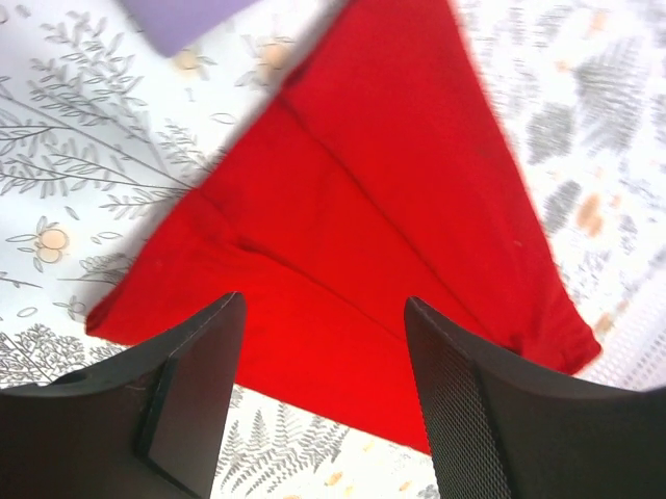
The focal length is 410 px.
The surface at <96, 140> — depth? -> Maybe 16.9 centimetres.
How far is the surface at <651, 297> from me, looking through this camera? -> The surface at <651, 297> sits about 67.8 centimetres away.
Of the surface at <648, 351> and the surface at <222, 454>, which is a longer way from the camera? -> I think the surface at <648, 351>.
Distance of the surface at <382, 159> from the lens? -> Depth: 24.9 centimetres.
